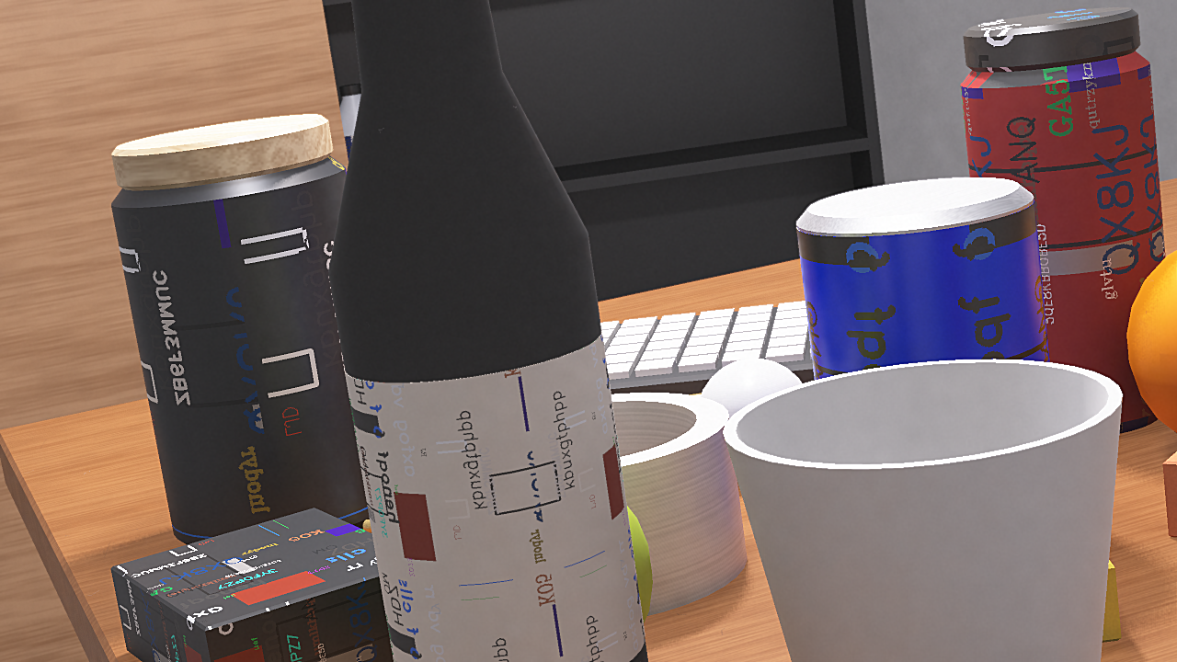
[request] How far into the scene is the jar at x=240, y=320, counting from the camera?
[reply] Its depth is about 686 millimetres.
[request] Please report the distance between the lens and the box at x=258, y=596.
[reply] It's 570 millimetres away.
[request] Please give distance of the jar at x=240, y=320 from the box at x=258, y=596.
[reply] Roughly 144 millimetres in a straight line.
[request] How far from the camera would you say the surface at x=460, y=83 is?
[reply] Roughly 424 millimetres from the viewpoint.
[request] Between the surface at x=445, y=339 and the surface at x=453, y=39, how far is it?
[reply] Looks like 65 millimetres.
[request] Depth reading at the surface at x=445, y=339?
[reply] Somewhere near 419 millimetres.
